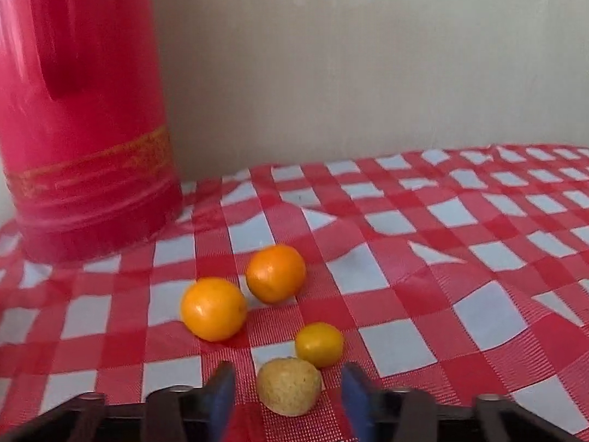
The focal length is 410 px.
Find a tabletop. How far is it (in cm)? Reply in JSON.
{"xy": [480, 278], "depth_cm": 21.2}
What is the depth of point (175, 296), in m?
0.240
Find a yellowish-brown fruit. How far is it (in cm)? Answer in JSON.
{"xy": [290, 386], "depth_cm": 15.5}
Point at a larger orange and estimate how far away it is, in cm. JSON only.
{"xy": [213, 308], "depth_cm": 19.3}
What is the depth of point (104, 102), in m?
0.236
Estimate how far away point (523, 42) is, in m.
0.399
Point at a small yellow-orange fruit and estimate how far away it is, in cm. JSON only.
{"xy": [320, 344], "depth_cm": 17.8}
